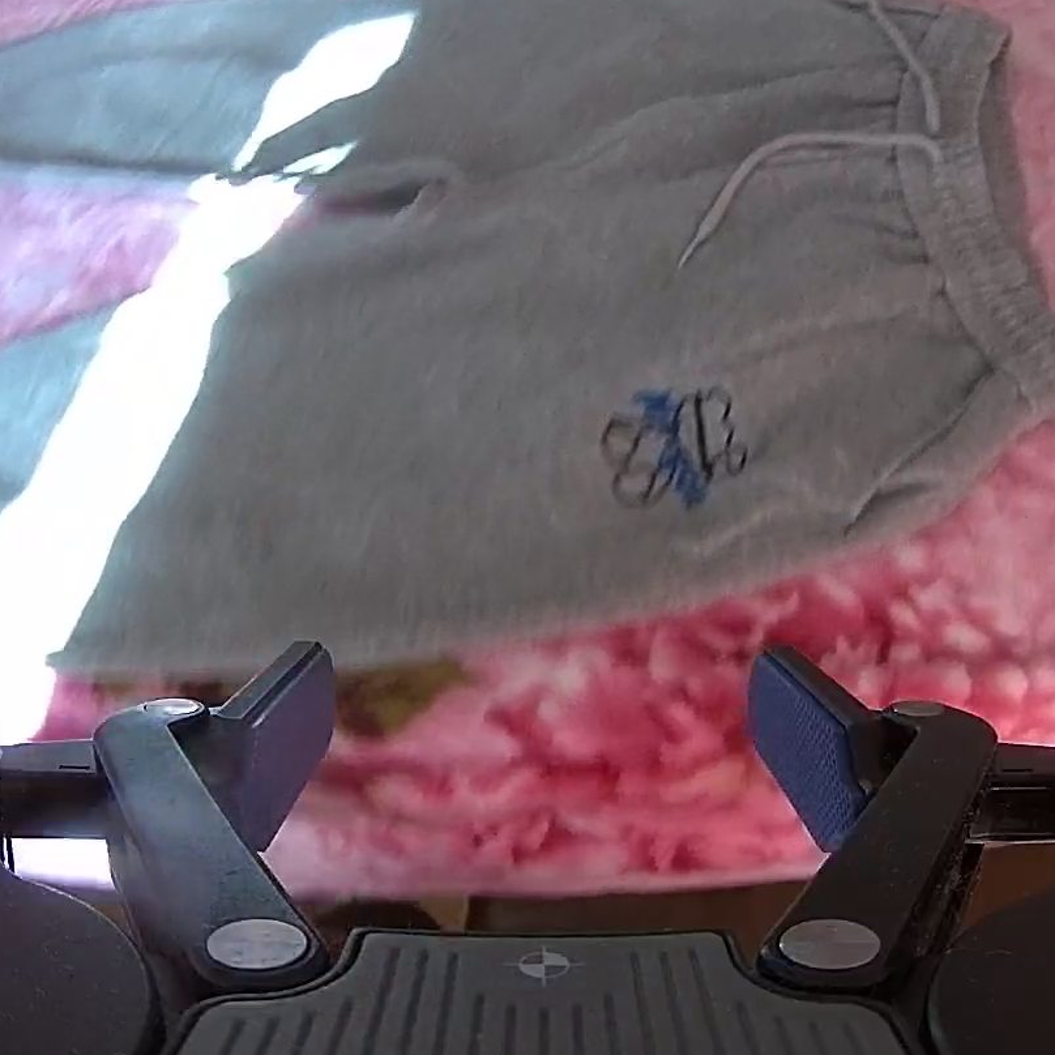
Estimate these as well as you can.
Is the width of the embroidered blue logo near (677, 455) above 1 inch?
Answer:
Yes
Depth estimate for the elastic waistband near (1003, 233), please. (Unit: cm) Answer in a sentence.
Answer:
The elastic waistband near (1003, 233) sits 47.1 centimeters from the camera.
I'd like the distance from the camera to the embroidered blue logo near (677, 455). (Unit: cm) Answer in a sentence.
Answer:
The estimated depth of the embroidered blue logo near (677, 455) from the camera is 43.4 centimeters.
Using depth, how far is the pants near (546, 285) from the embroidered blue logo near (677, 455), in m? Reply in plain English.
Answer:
Straight-line distance, the pants near (546, 285) to the embroidered blue logo near (677, 455): 0.116 meters.
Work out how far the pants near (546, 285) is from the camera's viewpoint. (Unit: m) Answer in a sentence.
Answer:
Looking through the camera, the pants near (546, 285) is about 0.489 meters away.
